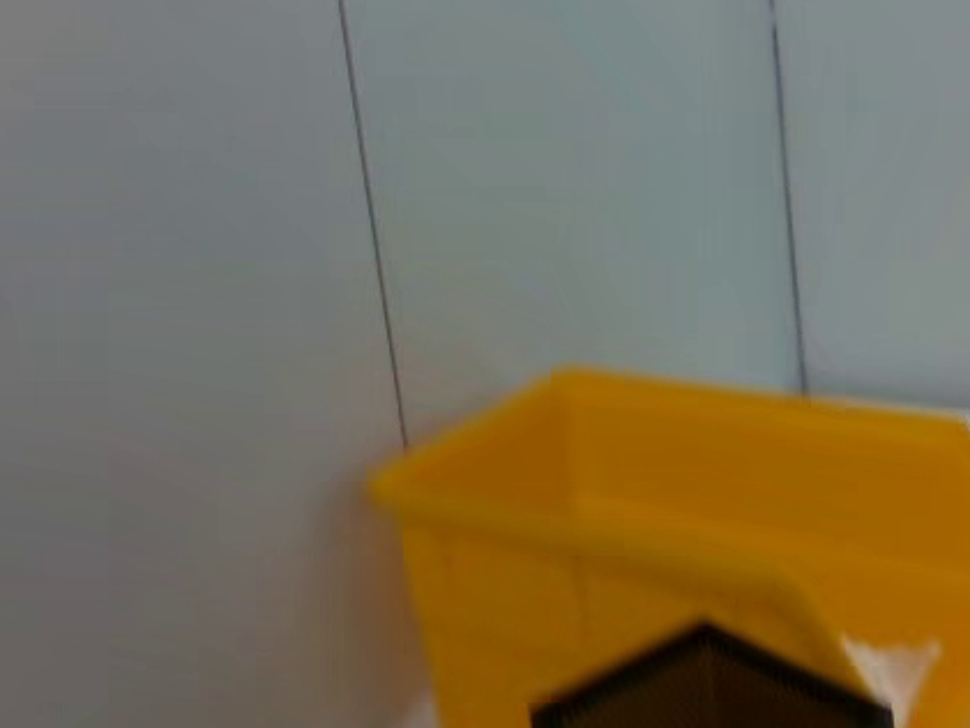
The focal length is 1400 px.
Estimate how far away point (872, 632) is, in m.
0.553
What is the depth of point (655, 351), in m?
0.774
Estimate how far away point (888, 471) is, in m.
0.549
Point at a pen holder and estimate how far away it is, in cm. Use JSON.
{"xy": [701, 717], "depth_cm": 43.8}
